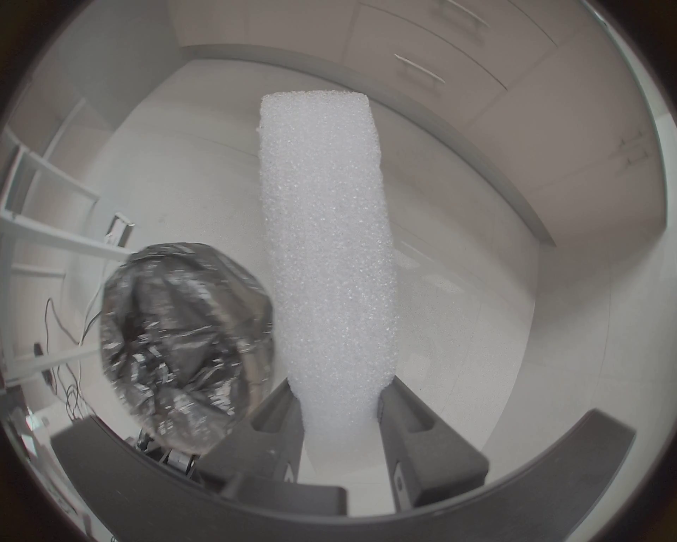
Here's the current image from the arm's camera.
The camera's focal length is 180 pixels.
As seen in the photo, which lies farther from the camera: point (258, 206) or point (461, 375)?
point (461, 375)
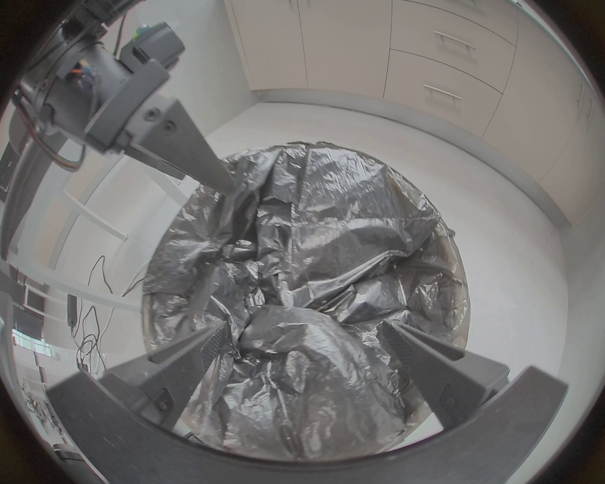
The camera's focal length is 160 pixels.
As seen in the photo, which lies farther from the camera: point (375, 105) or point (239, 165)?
point (375, 105)
